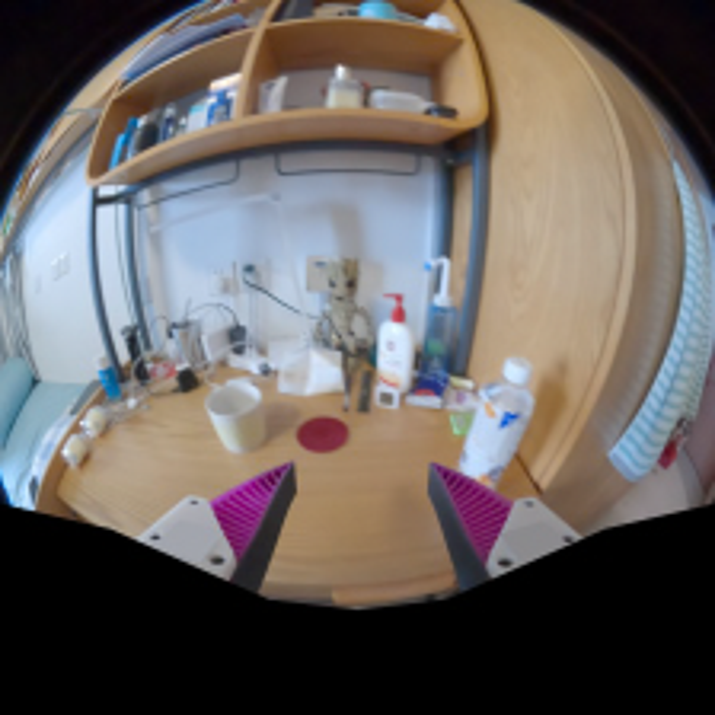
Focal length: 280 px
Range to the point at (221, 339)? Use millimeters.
608 mm
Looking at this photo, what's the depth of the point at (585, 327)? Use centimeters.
24.8 cm
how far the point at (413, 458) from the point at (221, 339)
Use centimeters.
49.8 cm
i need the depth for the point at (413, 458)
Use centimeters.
40.4 cm
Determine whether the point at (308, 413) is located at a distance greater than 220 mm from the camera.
yes
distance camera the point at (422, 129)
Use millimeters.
362 mm
